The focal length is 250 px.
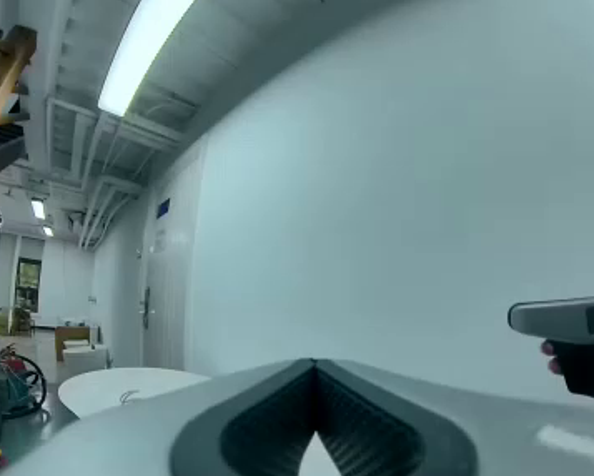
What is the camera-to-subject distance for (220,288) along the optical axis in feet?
3.528

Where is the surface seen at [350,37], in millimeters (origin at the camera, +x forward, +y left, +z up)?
(788, -193, 761)

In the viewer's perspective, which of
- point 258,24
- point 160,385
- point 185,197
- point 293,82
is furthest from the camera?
point 185,197

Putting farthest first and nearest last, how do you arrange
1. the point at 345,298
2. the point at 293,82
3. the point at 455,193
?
the point at 293,82, the point at 345,298, the point at 455,193

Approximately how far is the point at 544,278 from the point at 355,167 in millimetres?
540

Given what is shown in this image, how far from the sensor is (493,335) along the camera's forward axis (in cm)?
40.4

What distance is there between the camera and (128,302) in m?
2.211

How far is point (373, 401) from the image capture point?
2.74 inches

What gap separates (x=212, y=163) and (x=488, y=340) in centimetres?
140.8

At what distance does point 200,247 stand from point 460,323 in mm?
1172

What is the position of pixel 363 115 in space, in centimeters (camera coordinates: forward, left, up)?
(70.3, -20.0, 37.3)

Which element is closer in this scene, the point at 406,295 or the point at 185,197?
the point at 406,295

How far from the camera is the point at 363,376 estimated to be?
86 mm

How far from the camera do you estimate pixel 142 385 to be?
803 millimetres

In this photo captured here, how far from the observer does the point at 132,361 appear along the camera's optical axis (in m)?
2.007

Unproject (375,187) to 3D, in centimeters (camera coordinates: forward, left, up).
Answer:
(64.5, -20.8, 13.6)

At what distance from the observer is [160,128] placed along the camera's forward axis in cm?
162.6

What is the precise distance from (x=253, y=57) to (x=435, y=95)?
3.838ft

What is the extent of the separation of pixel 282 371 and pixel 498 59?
789 millimetres

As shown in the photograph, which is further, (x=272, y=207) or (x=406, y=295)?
(x=272, y=207)

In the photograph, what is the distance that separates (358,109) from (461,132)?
331 mm

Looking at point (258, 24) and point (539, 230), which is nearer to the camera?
point (539, 230)

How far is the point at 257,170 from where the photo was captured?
1026 mm
